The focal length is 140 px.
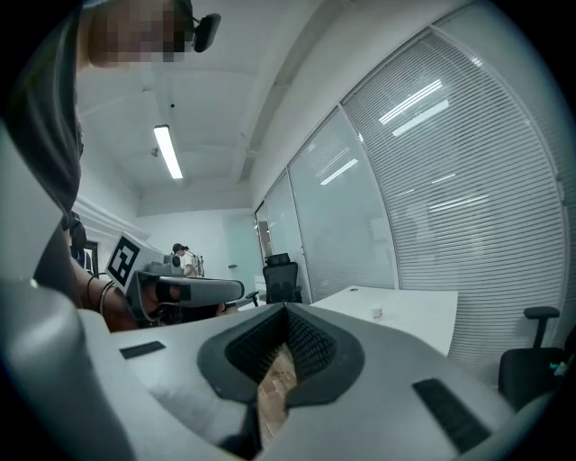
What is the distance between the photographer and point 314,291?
5.242ft

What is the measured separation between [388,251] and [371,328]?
38.92 inches

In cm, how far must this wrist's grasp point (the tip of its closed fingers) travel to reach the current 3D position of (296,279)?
174.2

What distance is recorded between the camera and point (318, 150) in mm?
1297

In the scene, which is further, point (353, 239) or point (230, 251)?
point (230, 251)

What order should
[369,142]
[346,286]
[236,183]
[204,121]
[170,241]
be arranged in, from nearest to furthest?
[369,142] < [346,286] < [204,121] < [170,241] < [236,183]

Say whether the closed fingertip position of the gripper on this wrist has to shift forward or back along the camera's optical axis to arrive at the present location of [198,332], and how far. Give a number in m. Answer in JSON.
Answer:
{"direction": "back", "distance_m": 0.053}

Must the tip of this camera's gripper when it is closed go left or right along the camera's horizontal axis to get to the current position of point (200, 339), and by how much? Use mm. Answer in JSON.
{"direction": "left", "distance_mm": 36}

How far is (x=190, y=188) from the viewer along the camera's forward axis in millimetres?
2932

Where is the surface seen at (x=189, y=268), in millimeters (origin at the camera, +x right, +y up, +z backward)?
(-1746, -604, -2063)

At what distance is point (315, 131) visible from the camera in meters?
1.262

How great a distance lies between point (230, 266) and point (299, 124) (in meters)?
3.035

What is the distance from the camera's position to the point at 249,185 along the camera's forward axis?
3.711 meters

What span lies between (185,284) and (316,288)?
1.614 meters

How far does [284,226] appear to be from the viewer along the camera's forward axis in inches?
82.29

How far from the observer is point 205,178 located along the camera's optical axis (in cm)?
315.3

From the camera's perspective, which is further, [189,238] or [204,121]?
[189,238]

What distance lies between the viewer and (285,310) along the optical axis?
0.100 metres

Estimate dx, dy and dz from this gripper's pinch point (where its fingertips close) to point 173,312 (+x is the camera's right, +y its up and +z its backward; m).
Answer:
(-0.157, -0.058, -0.037)

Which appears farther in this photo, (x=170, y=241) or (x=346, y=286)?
(x=170, y=241)

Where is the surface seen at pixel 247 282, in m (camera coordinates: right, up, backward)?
(-0.991, -1.147, -3.102)

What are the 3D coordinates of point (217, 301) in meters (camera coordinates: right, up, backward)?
(-0.089, -0.084, -0.150)

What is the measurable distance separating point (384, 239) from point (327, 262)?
0.653 m

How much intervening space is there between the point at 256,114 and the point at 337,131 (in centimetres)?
152.7

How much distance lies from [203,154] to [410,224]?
347.6 centimetres

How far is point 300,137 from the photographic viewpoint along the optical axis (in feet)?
4.890

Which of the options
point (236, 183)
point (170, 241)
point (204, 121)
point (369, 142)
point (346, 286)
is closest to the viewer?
point (369, 142)
